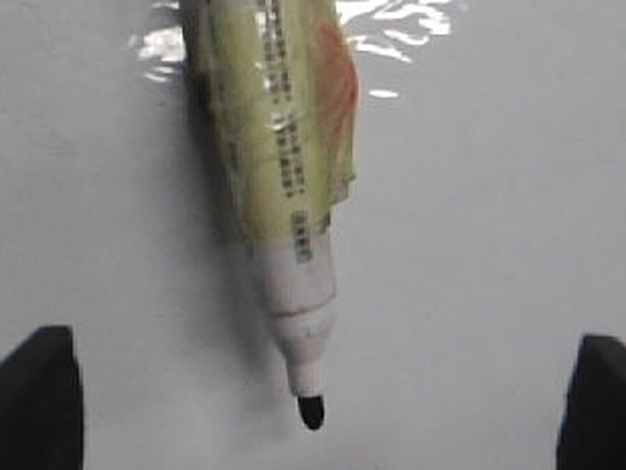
**i need the depth for point (440,260)
Reply in plain English.**
Somewhere near 21.6 centimeters.

**Find the depth of point (578,73). Reply in plain English.**
21.2 centimeters from the camera.

**How far off is point (438,327) from whoever took this picture? Reply in plain English.**
I'd estimate 21.9 centimeters.

**depth of point (562,304) relative to point (100,108), how much more
Reply in plain English.**
by 3.5 centimeters

**What distance is point (217,337) from the camera at? Reply in plain English.**
Point (217,337) sits about 20.8 centimeters away.

**Let me know the depth of point (612,250). Reply in plain English.**
Maybe 22.5 centimeters.

**For the log: distance between point (562,304) and point (612,250)? Reply in plain English.**
About 1.7 centimeters.

